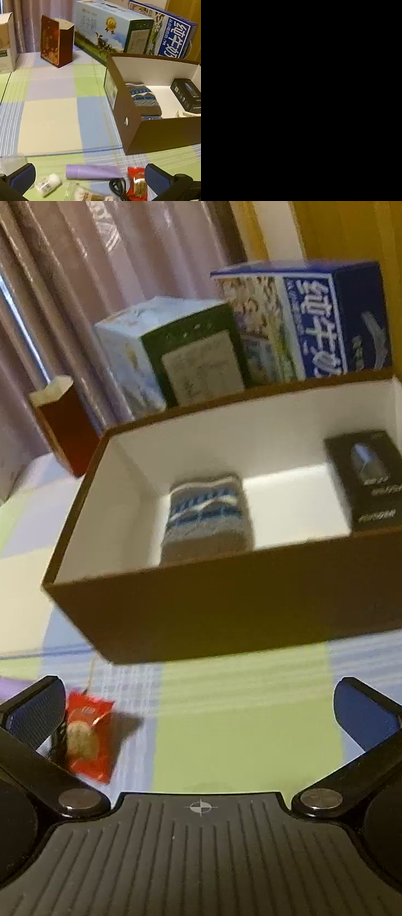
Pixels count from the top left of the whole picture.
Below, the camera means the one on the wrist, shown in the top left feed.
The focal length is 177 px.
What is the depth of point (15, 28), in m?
1.191
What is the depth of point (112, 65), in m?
0.428
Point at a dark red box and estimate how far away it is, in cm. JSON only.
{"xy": [56, 40], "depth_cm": 50.4}
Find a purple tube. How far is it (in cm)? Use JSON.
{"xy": [93, 172], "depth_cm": 33.4}
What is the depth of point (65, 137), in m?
0.406
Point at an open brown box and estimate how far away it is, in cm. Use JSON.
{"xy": [177, 136], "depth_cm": 36.3}
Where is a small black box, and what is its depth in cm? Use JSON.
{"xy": [189, 95], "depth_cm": 48.7}
